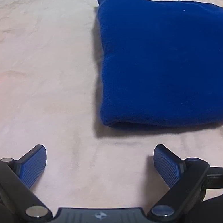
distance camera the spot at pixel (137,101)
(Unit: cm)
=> Approximately 17.0 centimeters.
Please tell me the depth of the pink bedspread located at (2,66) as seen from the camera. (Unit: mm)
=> It's about 253 millimeters away.
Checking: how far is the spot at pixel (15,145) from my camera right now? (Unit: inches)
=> 6.8 inches or so.
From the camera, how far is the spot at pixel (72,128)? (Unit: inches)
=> It's roughly 7.4 inches from the lens.
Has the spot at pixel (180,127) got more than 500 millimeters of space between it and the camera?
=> No.
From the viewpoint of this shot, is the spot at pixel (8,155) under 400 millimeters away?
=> Yes.
